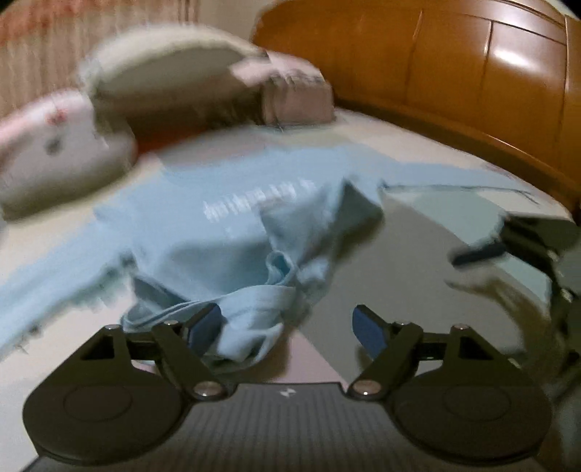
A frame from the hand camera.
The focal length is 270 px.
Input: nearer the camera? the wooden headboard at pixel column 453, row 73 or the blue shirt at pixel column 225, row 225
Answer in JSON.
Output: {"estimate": "blue shirt"}
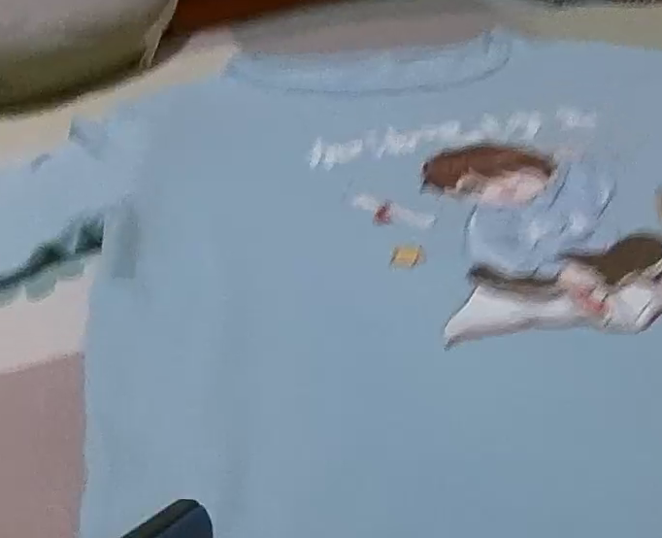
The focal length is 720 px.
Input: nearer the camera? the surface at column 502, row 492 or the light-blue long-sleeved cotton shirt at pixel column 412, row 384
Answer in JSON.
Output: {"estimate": "surface at column 502, row 492"}
